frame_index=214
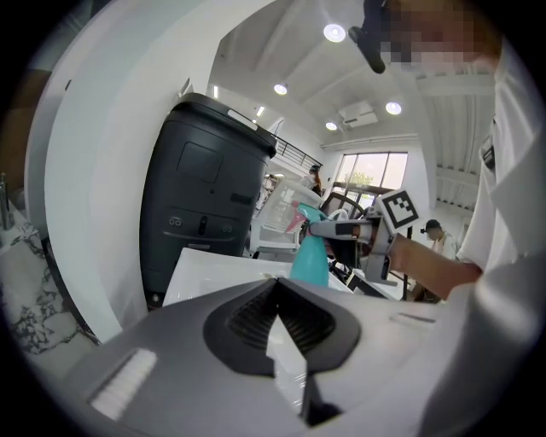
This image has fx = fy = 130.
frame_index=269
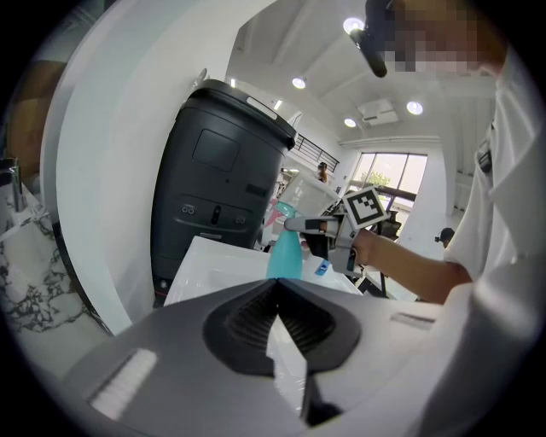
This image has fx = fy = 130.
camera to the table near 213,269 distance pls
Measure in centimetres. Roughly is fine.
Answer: ~32 centimeters
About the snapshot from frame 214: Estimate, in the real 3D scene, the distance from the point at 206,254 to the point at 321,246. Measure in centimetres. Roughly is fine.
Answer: ~38 centimeters
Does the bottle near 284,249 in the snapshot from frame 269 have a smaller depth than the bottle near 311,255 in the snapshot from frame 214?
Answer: no
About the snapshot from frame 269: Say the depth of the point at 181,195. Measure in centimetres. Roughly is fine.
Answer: ~42 centimeters
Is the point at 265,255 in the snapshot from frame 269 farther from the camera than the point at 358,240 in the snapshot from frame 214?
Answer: yes
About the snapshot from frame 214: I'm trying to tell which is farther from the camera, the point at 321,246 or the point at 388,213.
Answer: the point at 321,246
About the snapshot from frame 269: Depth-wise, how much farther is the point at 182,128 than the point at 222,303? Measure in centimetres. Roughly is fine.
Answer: ~28 centimeters
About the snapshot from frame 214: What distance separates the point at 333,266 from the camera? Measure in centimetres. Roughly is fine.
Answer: ~162 centimeters
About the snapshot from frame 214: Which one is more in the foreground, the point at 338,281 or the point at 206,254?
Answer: the point at 206,254
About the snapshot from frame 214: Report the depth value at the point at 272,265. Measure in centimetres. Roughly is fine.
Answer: ~53 centimeters
